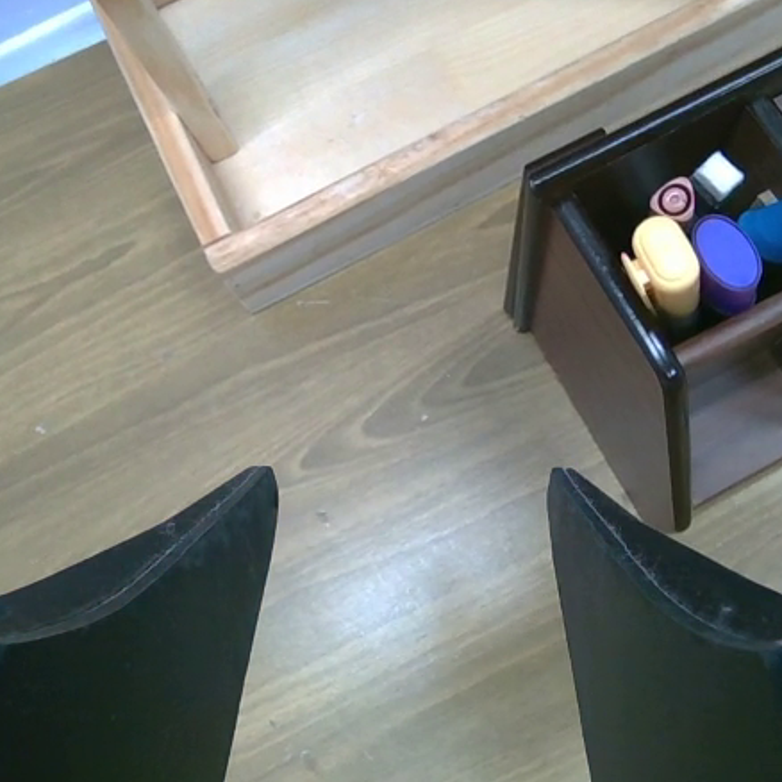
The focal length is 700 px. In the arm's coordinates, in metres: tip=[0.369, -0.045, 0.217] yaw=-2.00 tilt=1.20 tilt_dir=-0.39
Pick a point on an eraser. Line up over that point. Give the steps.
Eraser: at (718, 177)
Going straight down, the gripper lands at: (471, 566)
Error right in the image ≈ 0.086 m
Error up in the image ≈ 0.098 m
Image right, in the arm's axes = (cos(yaw), sin(yaw)) = (cos(-2.00), sin(-2.00)) = (-0.416, -0.909)
Image up, in the arm's axes = (-sin(yaw), cos(yaw)) = (0.909, -0.416)
Move = error right × image right + error up × image up = 0.086 × (-0.416, -0.909) + 0.098 × (0.909, -0.416) = (0.053, -0.119) m
Goal = tip + move = (0.369, -0.045) + (0.053, -0.119) = (0.422, -0.164) m
Length of the move = √(0.053² + (-0.119)²) = 0.130 m
Lined up before the move (within 0.02 m)? 0.130 ≥ 0.02, so no
